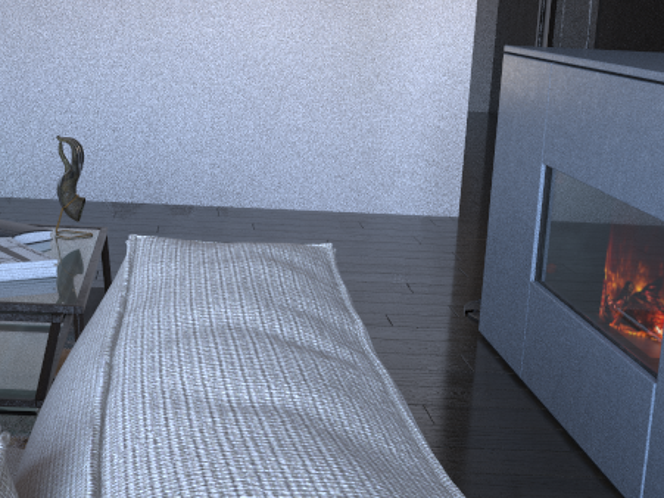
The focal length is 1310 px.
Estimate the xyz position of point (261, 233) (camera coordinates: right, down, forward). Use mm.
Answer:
(-287, -62, 5269)

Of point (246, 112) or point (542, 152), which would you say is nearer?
point (542, 152)

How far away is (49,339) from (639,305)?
1168 millimetres

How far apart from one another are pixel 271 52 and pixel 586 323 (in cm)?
311

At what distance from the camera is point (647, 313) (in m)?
2.60

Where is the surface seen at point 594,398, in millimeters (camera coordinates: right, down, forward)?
(553, 317, 2831)

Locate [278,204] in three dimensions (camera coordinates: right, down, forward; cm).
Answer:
(-24, -20, 589)

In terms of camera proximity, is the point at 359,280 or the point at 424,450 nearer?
the point at 424,450

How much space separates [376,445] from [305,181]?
4.99 metres

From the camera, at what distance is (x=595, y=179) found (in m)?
2.89

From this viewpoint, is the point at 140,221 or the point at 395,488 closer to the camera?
the point at 395,488

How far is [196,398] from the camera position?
96 centimetres

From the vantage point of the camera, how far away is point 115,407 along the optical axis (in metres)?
0.99

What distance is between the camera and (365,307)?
13.6ft

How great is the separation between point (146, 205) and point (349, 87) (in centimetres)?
104

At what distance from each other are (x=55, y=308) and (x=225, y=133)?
365cm

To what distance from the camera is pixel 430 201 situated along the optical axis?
19.6ft

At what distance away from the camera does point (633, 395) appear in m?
2.60

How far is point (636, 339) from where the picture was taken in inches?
104

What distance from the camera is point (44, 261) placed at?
2414 mm

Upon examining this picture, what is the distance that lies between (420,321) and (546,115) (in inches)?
36.9

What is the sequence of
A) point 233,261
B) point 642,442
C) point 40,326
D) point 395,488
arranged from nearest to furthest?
point 395,488 < point 233,261 < point 642,442 < point 40,326

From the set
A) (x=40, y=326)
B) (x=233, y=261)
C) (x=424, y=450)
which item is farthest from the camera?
(x=40, y=326)
